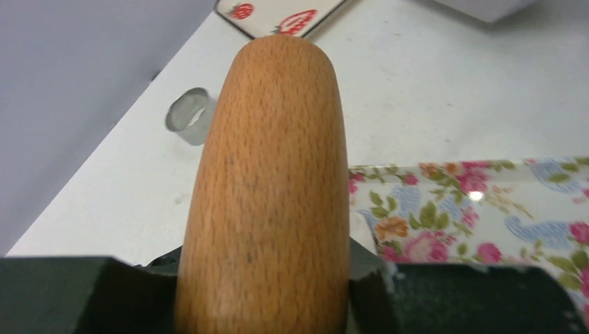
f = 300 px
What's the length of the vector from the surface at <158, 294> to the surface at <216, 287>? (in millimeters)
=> 9mm
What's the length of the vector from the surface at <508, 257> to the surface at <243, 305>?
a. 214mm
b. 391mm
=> a.
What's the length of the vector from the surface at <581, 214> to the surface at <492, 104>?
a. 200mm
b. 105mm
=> b.
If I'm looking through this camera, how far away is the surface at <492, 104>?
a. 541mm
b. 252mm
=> b.
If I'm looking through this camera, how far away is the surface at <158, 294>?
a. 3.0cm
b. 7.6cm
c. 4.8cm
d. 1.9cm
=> c.
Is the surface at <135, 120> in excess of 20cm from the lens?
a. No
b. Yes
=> b.
